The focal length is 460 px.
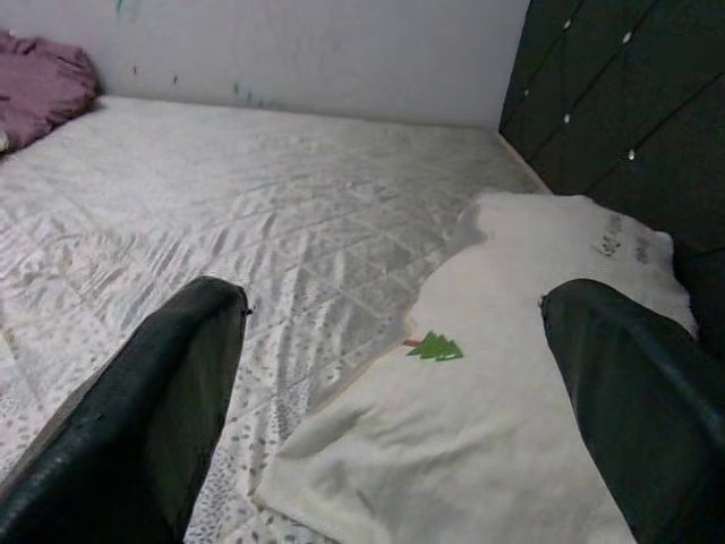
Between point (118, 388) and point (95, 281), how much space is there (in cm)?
69.4

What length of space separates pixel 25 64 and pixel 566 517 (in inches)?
61.97

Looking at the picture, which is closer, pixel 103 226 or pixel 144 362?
pixel 144 362

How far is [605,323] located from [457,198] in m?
0.946

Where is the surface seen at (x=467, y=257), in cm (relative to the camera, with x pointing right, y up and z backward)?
(12.2, 1.2, -53.8)

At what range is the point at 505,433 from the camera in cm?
35.3

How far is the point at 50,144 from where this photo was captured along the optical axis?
1052mm

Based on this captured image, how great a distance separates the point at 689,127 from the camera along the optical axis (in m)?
0.678

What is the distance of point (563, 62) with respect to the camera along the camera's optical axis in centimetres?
104.7

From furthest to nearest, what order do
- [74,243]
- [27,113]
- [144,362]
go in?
1. [27,113]
2. [74,243]
3. [144,362]

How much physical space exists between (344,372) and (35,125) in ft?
3.325

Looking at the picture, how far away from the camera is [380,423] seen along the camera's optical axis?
0.390 m

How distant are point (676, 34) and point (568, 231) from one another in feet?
1.382

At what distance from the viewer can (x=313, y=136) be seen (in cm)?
125.0

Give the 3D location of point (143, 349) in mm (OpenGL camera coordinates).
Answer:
(-32, -12, -67)

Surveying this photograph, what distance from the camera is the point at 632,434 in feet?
0.244

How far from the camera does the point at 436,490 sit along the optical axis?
1.171 feet

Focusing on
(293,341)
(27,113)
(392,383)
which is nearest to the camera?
(392,383)

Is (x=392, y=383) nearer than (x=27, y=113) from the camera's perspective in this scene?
Yes

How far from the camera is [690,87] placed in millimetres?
681

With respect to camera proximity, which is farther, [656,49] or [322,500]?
[656,49]

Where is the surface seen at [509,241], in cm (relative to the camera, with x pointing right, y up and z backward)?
(17.6, 3.1, -55.2)

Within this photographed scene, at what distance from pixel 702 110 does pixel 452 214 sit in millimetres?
429
